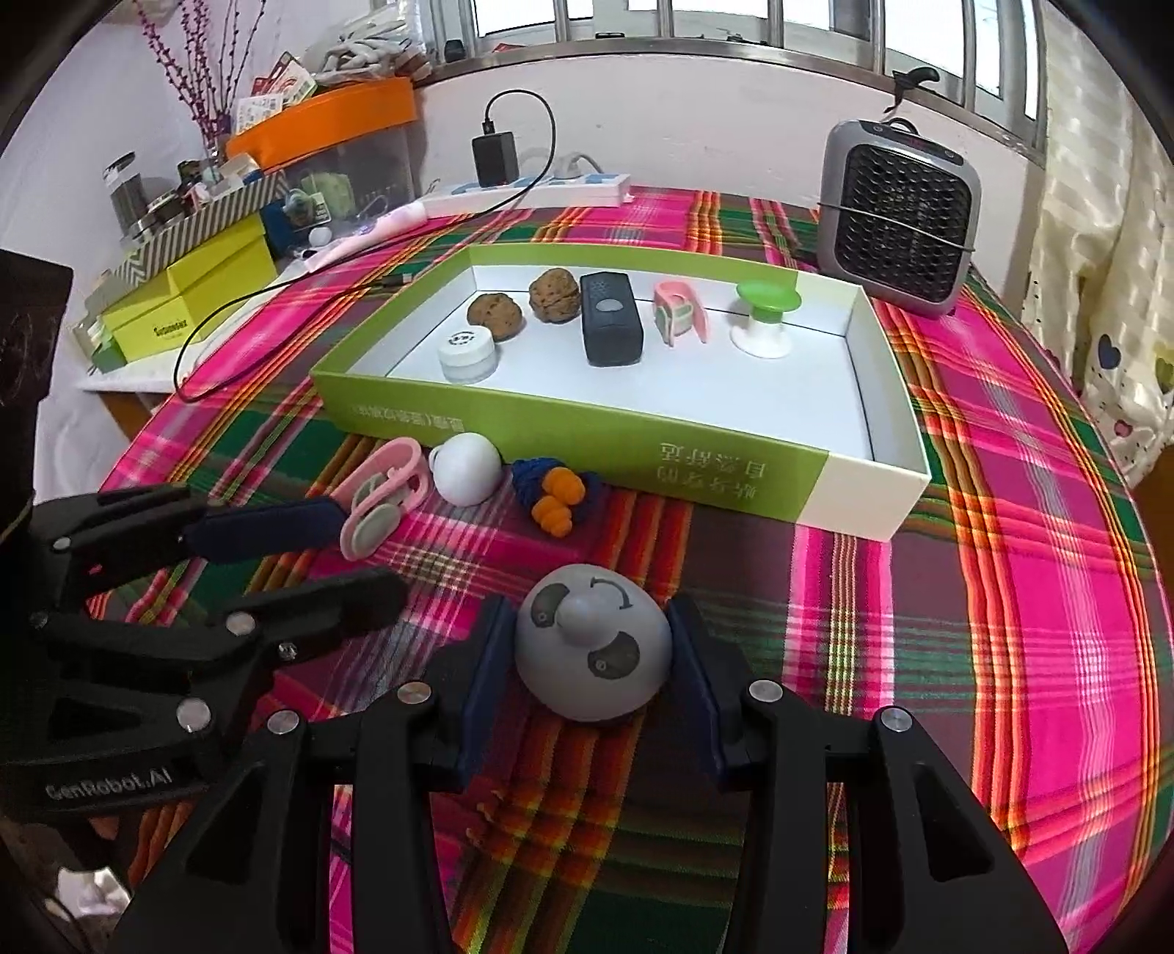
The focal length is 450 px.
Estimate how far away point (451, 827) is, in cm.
9.0
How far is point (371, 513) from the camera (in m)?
0.144
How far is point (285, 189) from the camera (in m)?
0.359
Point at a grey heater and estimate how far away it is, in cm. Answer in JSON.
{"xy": [899, 200], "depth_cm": 18.9}
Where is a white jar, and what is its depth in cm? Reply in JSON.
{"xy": [467, 352], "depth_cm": 19.0}
